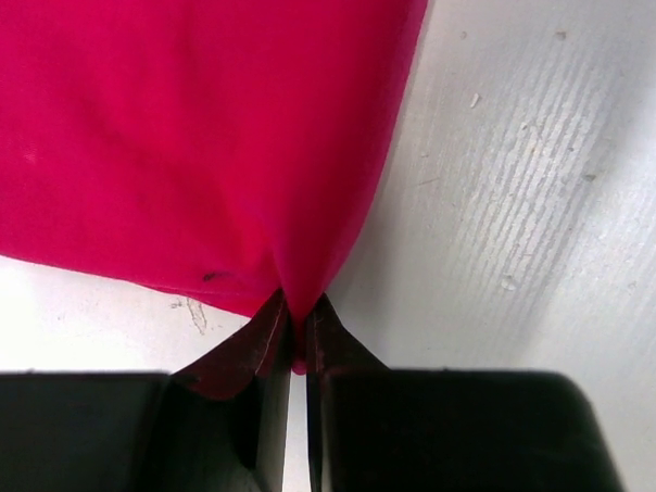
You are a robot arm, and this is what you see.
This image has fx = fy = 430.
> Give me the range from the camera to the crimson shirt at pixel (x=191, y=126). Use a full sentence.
The crimson shirt at pixel (x=191, y=126) is at a depth of 5.2 inches.
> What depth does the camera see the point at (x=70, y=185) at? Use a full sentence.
The estimated depth of the point at (x=70, y=185) from the camera is 5.6 inches.
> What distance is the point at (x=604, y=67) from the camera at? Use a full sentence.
The image puts the point at (x=604, y=67) at a depth of 4.5 inches.
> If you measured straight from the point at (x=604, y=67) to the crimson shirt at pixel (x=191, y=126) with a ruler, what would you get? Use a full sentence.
The direct distance between the point at (x=604, y=67) and the crimson shirt at pixel (x=191, y=126) works out to 4.6 inches.
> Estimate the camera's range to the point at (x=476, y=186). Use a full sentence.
The range from the camera to the point at (x=476, y=186) is 5.1 inches.
